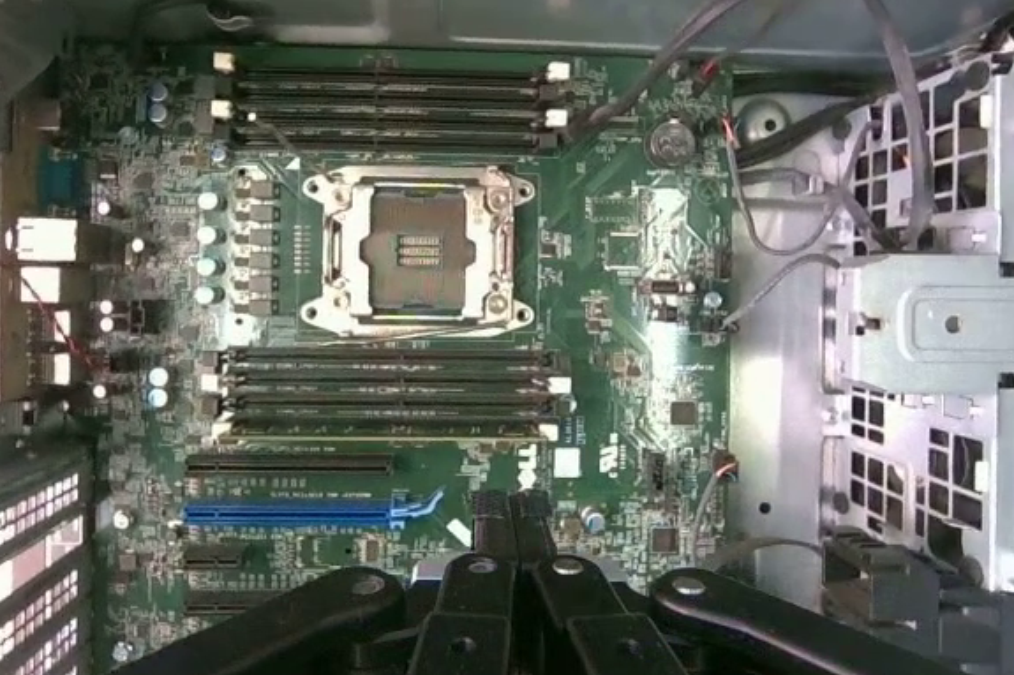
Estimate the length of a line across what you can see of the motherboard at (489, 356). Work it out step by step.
Physical size ≈ 28.8 cm
Edge pixels: (89, 356), (727, 356)
Size in pixels = 727 − 89 = 638 px
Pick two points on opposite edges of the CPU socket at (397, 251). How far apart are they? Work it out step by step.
Physical size ≈ 8.4 cm
Edge pixels: (323, 251), (512, 251)
Size in pixels = 512 − 323 = 189 px
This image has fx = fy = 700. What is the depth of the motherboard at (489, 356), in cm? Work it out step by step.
Depth = focal length × physical size / size in pixels = 700 × 28.8 / 638 = 31.6 cm
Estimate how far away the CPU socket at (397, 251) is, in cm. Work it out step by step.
Depth = focal length × physical size / size in pixels = 700 × 8.4 / 189 = 31.1 cm
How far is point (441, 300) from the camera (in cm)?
31.0
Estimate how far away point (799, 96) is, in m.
0.342
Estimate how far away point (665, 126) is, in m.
0.313
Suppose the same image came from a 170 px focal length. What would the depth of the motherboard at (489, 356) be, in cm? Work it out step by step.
Depth = focal length × physical size / size in pixels = 170 × 28.8 / 638 = 7.7 cm
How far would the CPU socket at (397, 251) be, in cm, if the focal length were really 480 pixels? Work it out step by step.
Depth = focal length × physical size / size in pixels = 480 × 8.4 / 189 = 21.3 cm
